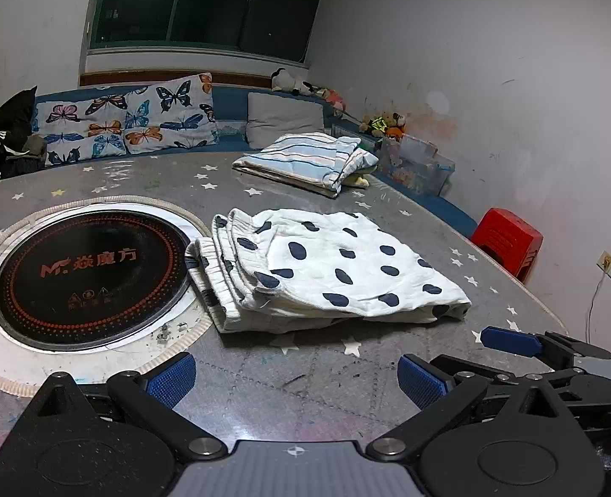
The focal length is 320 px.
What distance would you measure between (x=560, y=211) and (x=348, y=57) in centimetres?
209.0

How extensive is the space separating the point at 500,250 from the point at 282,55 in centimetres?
266.8

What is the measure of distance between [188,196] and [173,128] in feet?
5.010

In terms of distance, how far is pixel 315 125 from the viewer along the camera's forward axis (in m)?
2.233

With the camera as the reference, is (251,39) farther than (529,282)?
Yes

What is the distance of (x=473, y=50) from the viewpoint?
4.980 feet

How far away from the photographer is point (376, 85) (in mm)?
2237

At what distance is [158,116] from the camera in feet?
5.305

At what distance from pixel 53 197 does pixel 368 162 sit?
570mm

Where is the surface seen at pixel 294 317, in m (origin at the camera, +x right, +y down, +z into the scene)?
(-0.008, 0.051, 0.230)

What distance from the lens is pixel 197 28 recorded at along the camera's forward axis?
217.0cm

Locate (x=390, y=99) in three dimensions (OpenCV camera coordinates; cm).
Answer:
(64.3, -114.5, 215.8)

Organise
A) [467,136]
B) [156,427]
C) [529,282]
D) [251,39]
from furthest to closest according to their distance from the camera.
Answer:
[251,39] > [467,136] > [529,282] > [156,427]

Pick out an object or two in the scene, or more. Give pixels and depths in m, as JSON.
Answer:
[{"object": "striped folded cloth", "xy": [308, 164], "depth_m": 0.555}, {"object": "folded polka-dot garment", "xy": [329, 270], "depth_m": 0.288}, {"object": "star-patterned table", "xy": [134, 181], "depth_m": 0.448}, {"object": "round black cooktop", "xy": [87, 274], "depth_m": 0.261}]

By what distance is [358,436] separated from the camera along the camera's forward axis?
18.7 centimetres

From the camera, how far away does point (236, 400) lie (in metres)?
0.191

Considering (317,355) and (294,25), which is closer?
(317,355)

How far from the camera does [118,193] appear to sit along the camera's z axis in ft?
1.327
